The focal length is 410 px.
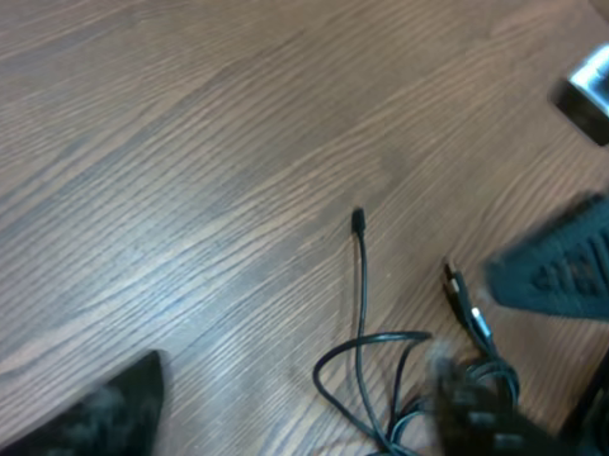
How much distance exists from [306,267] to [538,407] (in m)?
0.27

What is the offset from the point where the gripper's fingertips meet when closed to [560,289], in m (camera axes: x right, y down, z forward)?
(0.110, -0.008, 0.079)

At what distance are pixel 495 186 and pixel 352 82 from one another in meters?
0.20

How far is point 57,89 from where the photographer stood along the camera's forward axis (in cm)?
35.1

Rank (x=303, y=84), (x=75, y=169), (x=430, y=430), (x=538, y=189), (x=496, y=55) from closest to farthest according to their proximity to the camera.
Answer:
(x=75, y=169) < (x=430, y=430) < (x=303, y=84) < (x=538, y=189) < (x=496, y=55)

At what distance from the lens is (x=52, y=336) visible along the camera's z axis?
0.965 ft

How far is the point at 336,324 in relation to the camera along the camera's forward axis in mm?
362

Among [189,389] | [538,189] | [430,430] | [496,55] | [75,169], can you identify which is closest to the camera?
[189,389]

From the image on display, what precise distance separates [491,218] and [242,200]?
0.28 metres

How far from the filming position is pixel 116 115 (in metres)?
0.36

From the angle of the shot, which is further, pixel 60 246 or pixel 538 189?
pixel 538 189

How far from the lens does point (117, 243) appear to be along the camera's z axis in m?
0.33

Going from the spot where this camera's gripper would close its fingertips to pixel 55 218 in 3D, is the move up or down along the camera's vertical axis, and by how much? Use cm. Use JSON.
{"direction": "up", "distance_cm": 4.1}

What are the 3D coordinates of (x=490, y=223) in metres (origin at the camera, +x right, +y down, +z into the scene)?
(0.205, -0.005, 0.453)

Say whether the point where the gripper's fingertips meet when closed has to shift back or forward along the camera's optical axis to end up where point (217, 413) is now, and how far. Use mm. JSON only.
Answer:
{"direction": "forward", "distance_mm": 216}

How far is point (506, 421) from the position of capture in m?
0.07

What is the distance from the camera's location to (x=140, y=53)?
386 millimetres

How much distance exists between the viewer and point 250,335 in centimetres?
33.7

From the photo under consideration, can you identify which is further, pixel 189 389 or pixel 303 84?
pixel 303 84

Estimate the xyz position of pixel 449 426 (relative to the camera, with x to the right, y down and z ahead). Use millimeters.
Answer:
(30, 41, 85)

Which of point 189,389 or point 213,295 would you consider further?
point 213,295

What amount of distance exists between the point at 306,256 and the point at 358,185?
95 millimetres

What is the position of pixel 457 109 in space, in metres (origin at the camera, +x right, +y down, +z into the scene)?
(0.183, -0.142, 0.492)

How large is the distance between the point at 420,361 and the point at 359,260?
0.353 ft

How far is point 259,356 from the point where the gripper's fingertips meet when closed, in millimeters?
251

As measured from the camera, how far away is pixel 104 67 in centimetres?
37.1

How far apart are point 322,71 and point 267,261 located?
0.733 feet
